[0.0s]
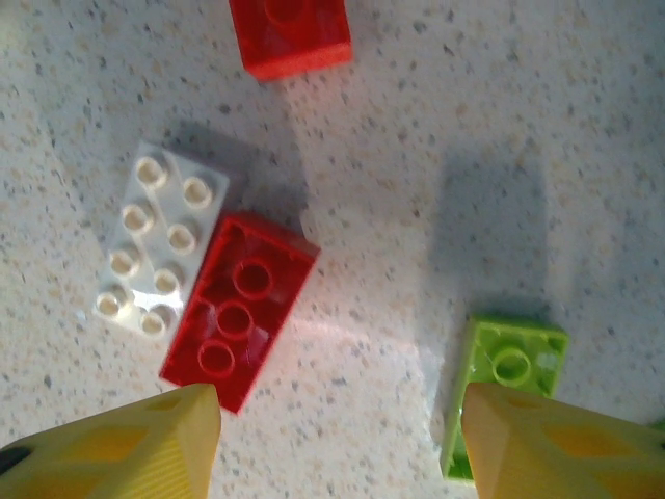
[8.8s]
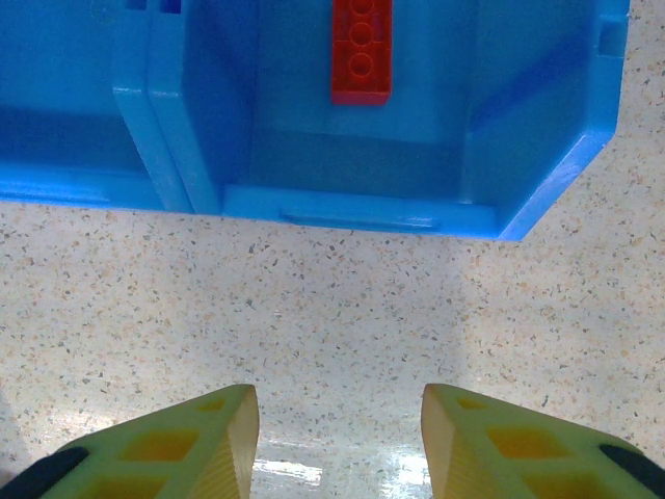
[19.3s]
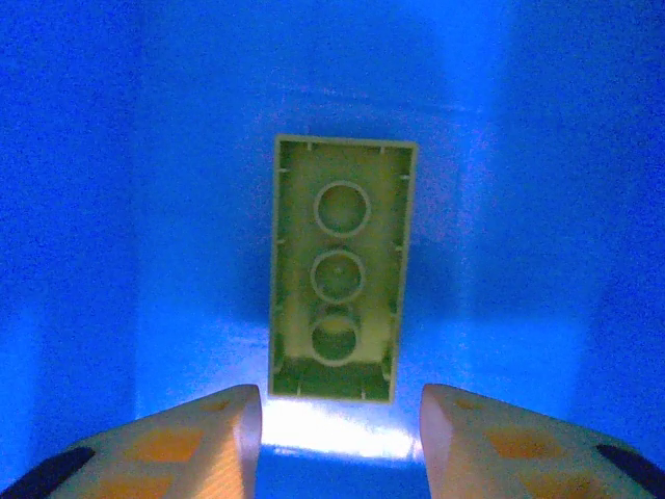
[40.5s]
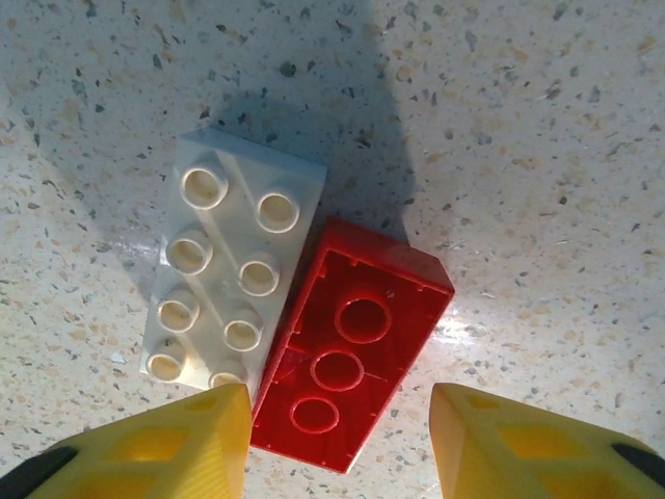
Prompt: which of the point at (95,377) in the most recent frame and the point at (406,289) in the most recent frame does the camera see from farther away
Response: point at (95,377) in the most recent frame

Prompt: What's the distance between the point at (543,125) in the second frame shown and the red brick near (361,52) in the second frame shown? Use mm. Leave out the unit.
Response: 105

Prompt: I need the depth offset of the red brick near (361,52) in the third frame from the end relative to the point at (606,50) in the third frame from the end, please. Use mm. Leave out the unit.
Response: 84

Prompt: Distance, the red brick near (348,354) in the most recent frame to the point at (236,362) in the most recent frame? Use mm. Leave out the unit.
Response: 29

